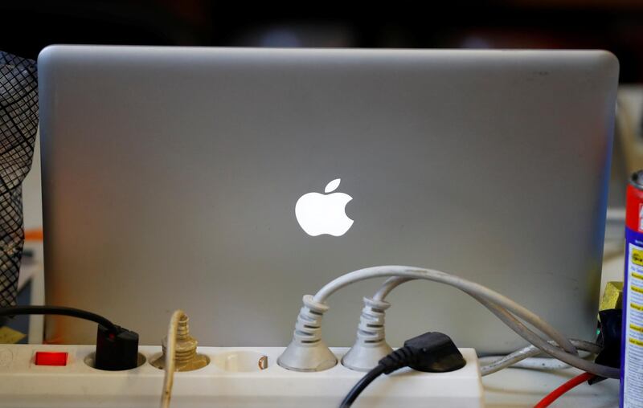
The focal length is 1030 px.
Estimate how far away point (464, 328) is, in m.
0.69
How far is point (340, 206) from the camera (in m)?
0.67
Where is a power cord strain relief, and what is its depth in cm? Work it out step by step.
Position in the image: (309, 320)
Opposite edges: (305, 342), (313, 298)
Span in pixels = sqrt((313 - 305)^2 + (342 - 298)^2) = 45 px
True span ≈ 2.7 cm
Distance from the camera = focal length * true span / span in pixels = 1030 * 2.7 / 45 = 61.8 cm
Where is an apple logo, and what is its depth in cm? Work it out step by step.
Position in the image: (324, 212)
Opposite edges: (296, 219), (352, 198)
Span in pixels = sqrt((352 - 296)^2 + (219 - 198)^2) = 60 px
True span ≈ 3.9 cm
Distance from the camera = focal length * true span / span in pixels = 1030 * 3.9 / 60 = 67.0 cm
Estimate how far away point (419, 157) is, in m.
0.67
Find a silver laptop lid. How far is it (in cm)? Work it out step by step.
Position in the image: (304, 130)
Opposite edges: (47, 190), (605, 182)
Span in pixels = sqrt((605 - 47)^2 + (190 - 182)^2) = 558 px
True span ≈ 36.3 cm
Distance from the camera = focal length * true span / span in pixels = 1030 * 36.3 / 558 = 67.0 cm
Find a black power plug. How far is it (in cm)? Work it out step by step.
Position in the image: (116, 348)
Opposite edges: (110, 328), (122, 369)
Span in pixels = sqrt((122 - 110)^2 + (369 - 328)^2) = 43 px
True span ≈ 2.6 cm
Distance from the camera = focal length * true span / span in pixels = 1030 * 2.6 / 43 = 62.3 cm
